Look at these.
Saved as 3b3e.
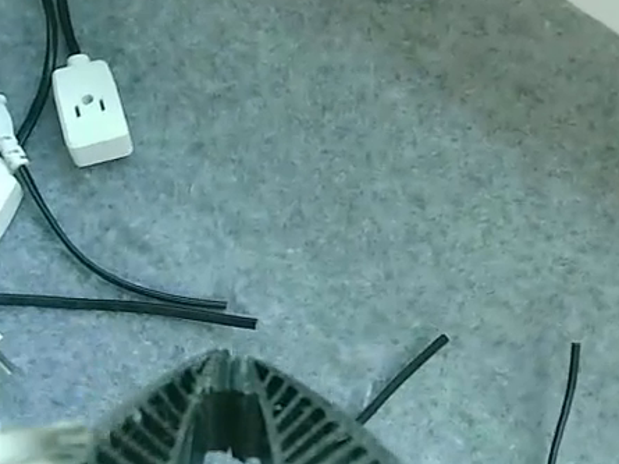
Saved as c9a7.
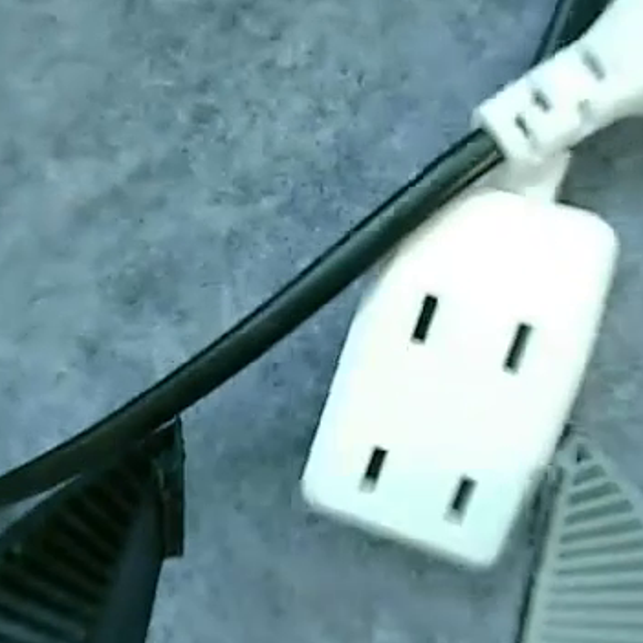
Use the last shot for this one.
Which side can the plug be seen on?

right

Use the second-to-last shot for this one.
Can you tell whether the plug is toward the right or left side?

left

